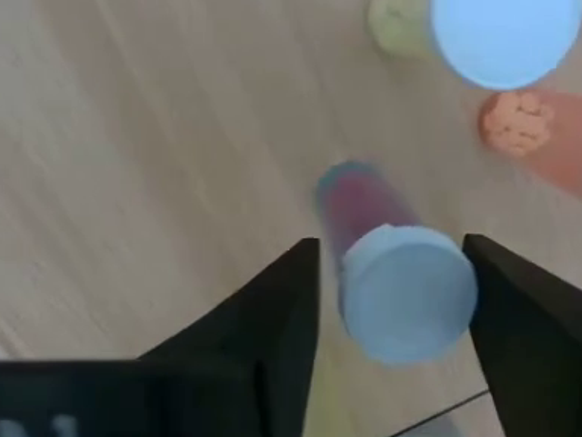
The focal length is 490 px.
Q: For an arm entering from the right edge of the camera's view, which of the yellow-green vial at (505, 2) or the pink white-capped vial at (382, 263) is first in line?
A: the yellow-green vial
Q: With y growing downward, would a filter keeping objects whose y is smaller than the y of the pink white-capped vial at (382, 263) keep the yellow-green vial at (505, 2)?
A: yes
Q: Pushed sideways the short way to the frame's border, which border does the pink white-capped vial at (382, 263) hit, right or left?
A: right
